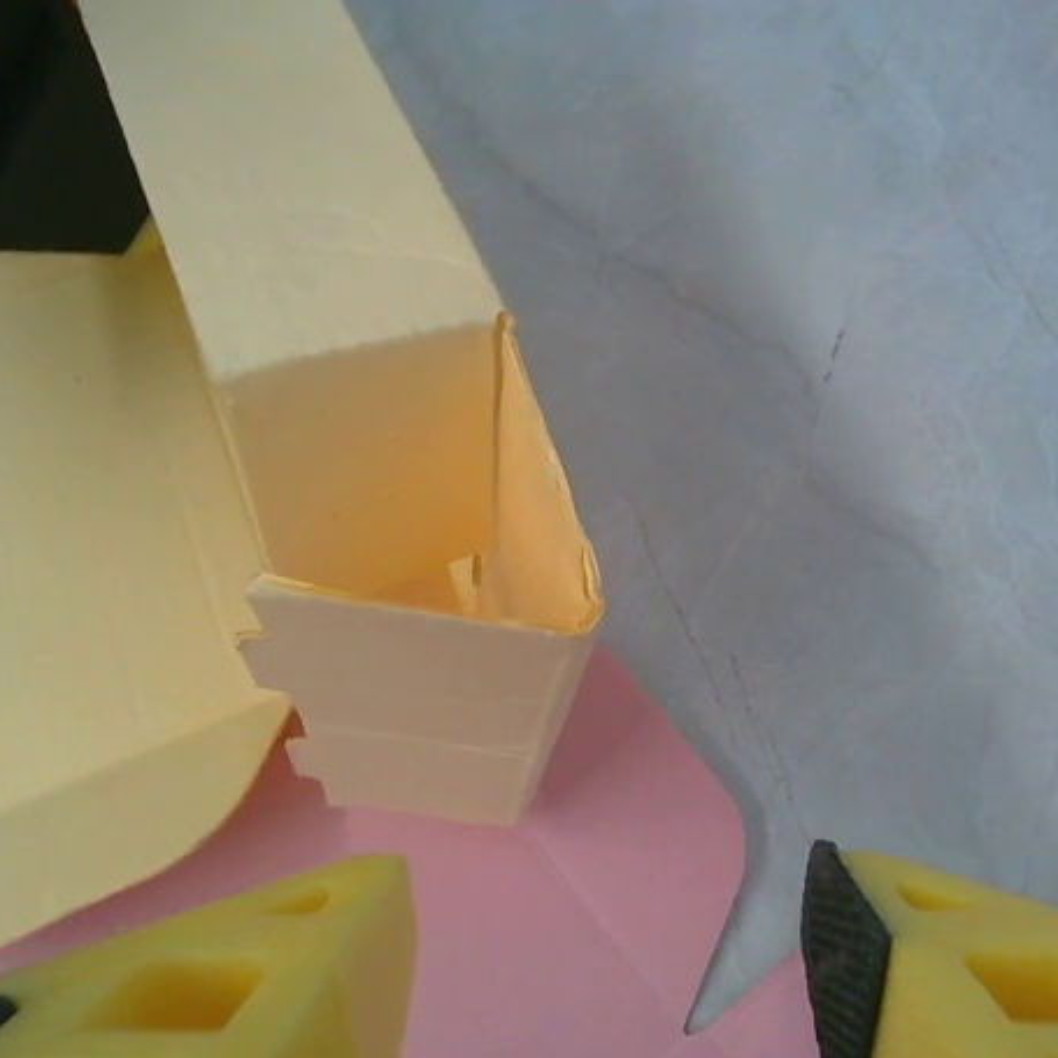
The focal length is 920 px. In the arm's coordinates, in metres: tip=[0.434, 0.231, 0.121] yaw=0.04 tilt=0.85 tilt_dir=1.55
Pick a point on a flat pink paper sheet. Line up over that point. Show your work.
Flat pink paper sheet: at (568, 933)
Going straight down, the gripper lands at: (583, 922)
Error right in the picture: about -0.003 m
Error up in the picture: about -0.003 m
Picture right, in the arm's axes = (cos(yaw), sin(yaw)) = (cos(0.04), sin(0.04)) = (0.999, 0.040)
Picture up, in the arm's axes = (-sin(yaw), cos(yaw)) = (-0.040, 0.999)
Move = error right * picture right + error up * picture up = -0.003 * (0.999, 0.040) + (-0.003) * (-0.040, 0.999) = (-0.003, -0.003) m
Target = tip + move = (0.434, 0.231) + (-0.003, -0.003) = (0.431, 0.228) m
Distance to move = sqrt((-0.003)^2 + (-0.003)^2) = 0.004 m
Lined up before the move (within 0.02 m)? 0.004 < 0.02, so yes
